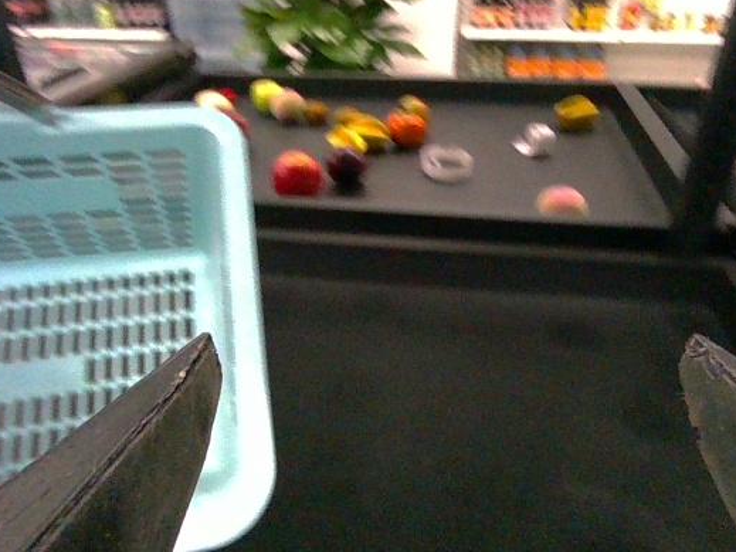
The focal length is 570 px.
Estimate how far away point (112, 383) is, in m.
0.451
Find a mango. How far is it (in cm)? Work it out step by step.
Pixel: (562, 200)
Opposite edges: (536, 201), (584, 201)
Apparent size = 584 − 536 = 48 px
Real size ≈ 8.0 cm
Distance = focal length × real size / apparent size = 570 × 8.0 / 48 = 95.0 cm
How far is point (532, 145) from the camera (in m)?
1.222
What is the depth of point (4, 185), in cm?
41.2
